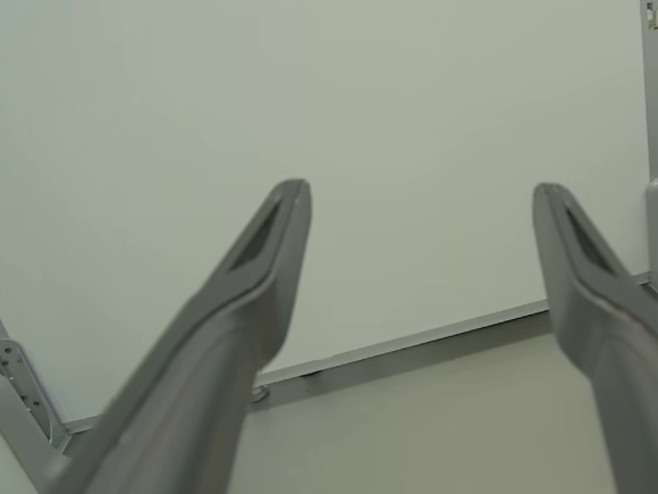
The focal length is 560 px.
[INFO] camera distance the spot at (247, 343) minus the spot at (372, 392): -83.1 cm
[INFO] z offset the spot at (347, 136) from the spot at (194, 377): 66.6 cm
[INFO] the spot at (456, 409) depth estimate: 83.0 cm
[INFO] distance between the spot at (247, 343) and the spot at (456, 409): 80.4 cm
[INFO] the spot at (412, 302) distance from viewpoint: 85.4 cm
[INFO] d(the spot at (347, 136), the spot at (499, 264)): 30.6 cm
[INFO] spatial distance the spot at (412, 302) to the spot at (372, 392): 16.5 cm
